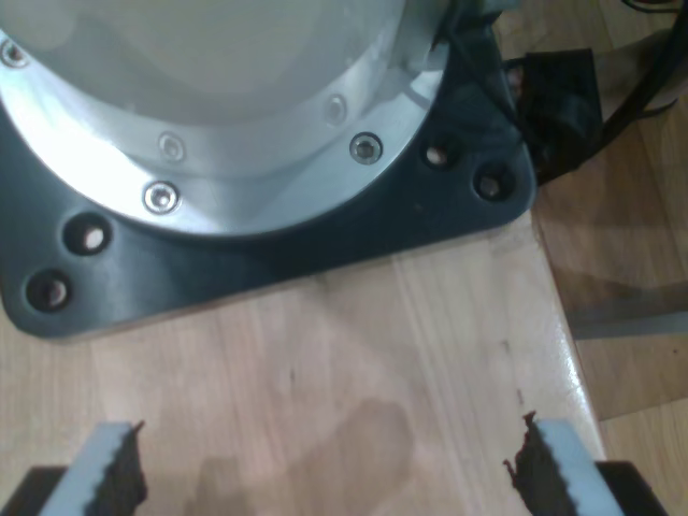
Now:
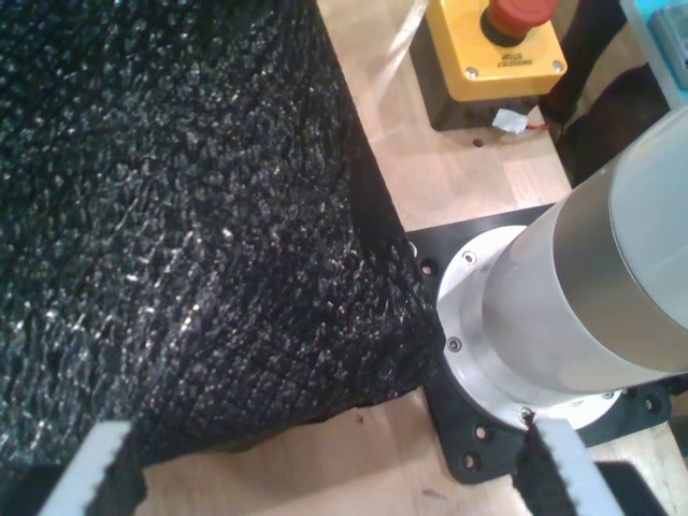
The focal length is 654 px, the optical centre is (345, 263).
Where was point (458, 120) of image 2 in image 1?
out of view
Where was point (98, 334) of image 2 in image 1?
out of view
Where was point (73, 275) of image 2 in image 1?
out of view
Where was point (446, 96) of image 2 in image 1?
out of view
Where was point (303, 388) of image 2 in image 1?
out of view
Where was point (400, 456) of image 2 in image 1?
out of view
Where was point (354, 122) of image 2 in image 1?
out of view
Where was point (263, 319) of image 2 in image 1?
out of view
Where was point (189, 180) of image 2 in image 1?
out of view
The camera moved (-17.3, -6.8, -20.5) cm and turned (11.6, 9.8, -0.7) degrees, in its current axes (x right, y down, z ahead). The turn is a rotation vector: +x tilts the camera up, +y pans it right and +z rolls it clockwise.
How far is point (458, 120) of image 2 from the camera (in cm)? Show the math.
Match in image 1: out of view, so can't triangulate
Depth by eye ≈ 42.2 cm
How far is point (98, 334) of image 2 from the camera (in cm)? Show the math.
Match in image 1: out of view, so can't triangulate
Depth by eye ≈ 24.7 cm
